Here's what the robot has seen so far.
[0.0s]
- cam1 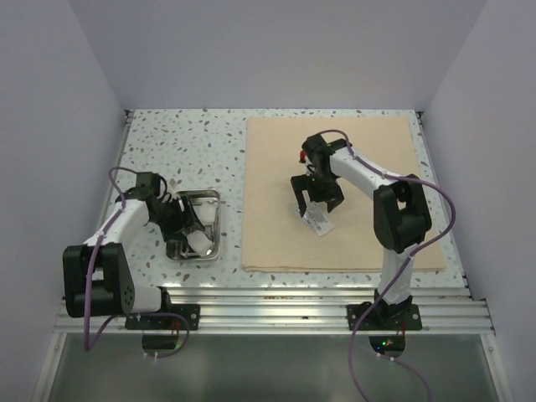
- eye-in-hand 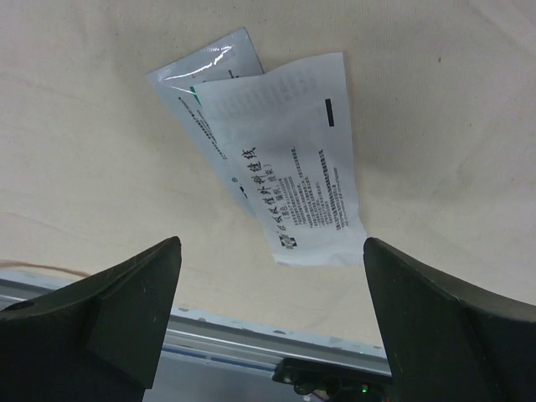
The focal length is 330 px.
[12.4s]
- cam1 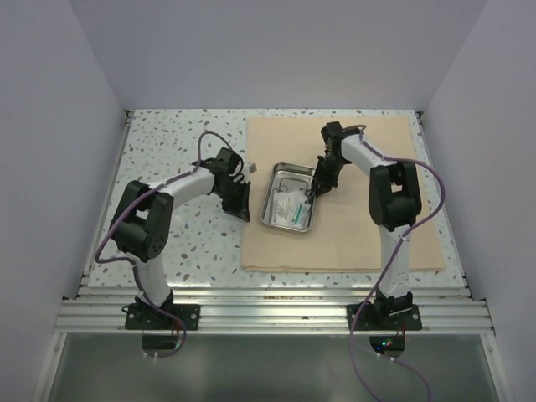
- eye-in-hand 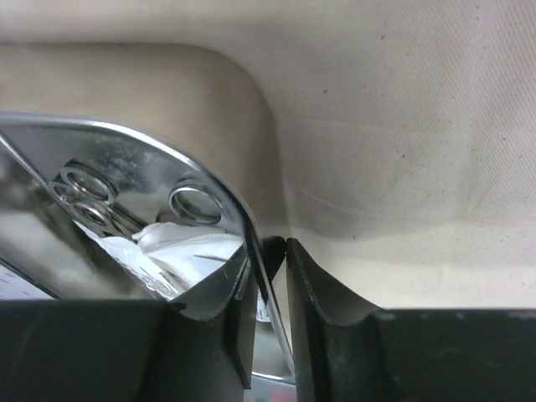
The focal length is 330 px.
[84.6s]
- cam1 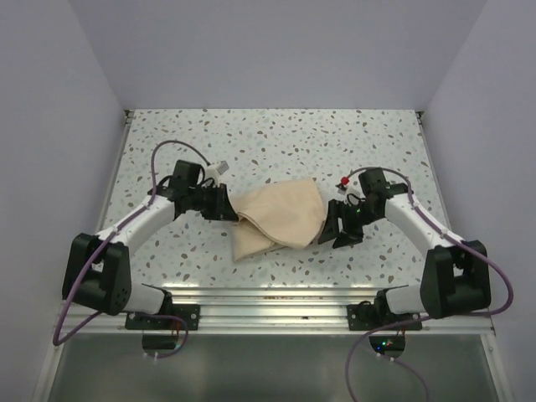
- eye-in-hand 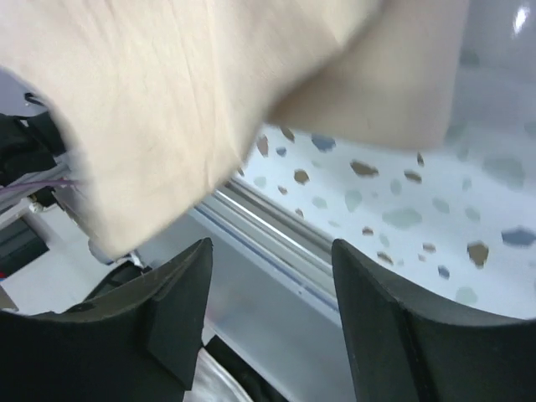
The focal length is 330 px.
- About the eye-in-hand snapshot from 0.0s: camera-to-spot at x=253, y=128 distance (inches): 5.6
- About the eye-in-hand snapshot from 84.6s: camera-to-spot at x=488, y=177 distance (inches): 6.3
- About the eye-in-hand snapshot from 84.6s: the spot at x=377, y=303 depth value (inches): 3.4
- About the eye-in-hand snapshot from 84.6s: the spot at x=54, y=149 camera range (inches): 18.4
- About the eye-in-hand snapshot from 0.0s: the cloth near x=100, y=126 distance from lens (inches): 6.3
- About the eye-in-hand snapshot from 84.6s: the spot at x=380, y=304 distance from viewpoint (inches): 3.3
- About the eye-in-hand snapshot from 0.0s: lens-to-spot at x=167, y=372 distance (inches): 18.6
